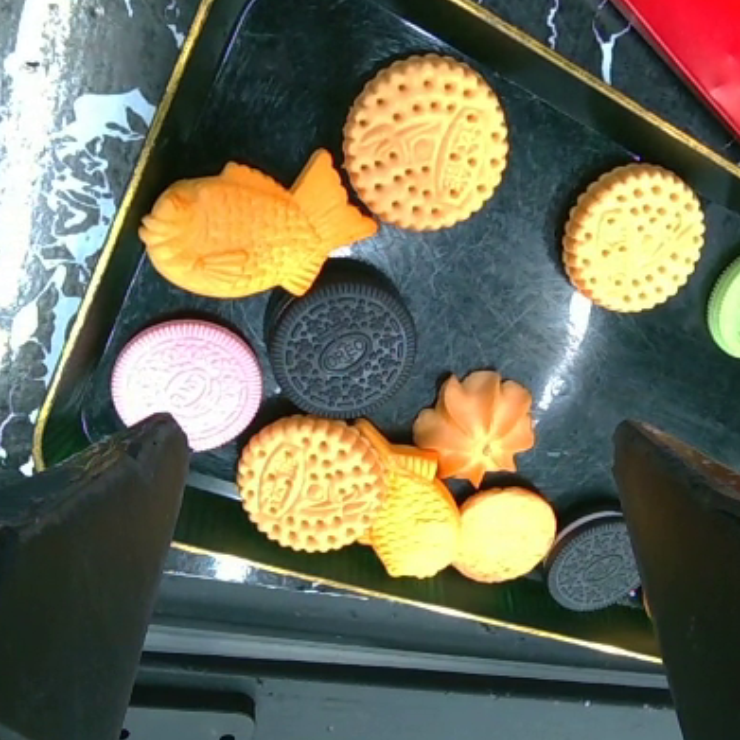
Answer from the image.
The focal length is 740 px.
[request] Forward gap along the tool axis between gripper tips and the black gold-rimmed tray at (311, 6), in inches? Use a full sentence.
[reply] The gripper's remaining advance to be level with the black gold-rimmed tray at (311, 6) is 4.4 in.
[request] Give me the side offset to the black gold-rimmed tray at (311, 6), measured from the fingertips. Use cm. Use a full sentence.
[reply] To be in line with the black gold-rimmed tray at (311, 6), the fingertips should slide 2.6 cm left.
